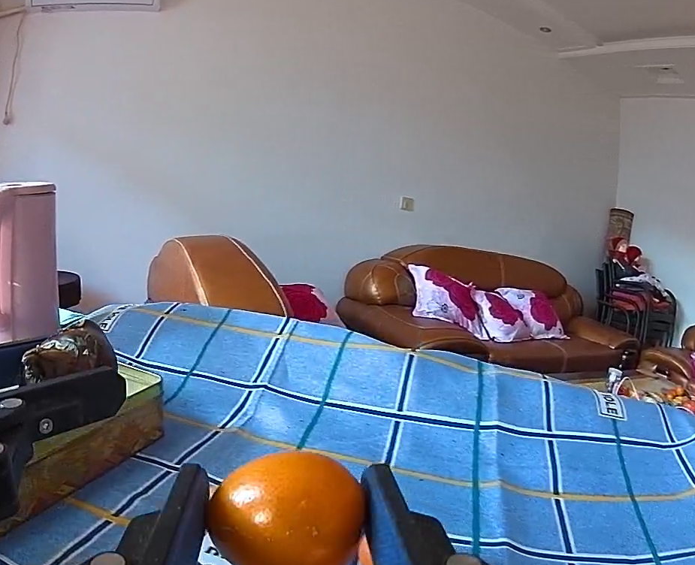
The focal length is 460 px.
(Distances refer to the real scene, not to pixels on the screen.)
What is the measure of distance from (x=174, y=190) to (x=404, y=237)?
4.991 feet

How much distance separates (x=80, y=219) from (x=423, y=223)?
2.193 meters

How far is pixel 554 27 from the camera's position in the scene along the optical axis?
313.8 centimetres

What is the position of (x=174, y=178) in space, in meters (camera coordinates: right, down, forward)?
(-0.955, -0.617, 2.451)

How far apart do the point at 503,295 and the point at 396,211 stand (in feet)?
2.944

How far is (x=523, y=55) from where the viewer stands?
336.7 cm

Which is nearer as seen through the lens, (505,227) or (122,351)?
(122,351)

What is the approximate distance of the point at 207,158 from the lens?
8.247 feet

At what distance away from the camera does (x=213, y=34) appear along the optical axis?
2.382 m

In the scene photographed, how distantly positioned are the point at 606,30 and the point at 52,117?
402.3 centimetres

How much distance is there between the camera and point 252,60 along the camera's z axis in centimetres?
251.7

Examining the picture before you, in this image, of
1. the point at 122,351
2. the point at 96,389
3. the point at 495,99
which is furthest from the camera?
the point at 495,99

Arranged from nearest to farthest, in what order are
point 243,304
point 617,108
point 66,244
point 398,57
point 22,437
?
point 22,437
point 243,304
point 66,244
point 398,57
point 617,108

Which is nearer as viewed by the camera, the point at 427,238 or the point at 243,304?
the point at 243,304

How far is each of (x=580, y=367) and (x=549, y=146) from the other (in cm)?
195.5

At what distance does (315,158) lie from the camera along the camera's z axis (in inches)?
109.71

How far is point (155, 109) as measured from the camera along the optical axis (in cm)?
232.9

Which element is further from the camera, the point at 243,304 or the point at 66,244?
the point at 66,244

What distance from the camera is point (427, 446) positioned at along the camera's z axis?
0.401 metres

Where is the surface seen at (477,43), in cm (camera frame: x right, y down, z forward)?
(105.2, -187.5, 316.2)

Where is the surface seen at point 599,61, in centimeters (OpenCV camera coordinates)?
(231.7, -206.5, 339.3)

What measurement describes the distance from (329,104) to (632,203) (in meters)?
3.183

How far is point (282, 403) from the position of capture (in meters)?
0.443
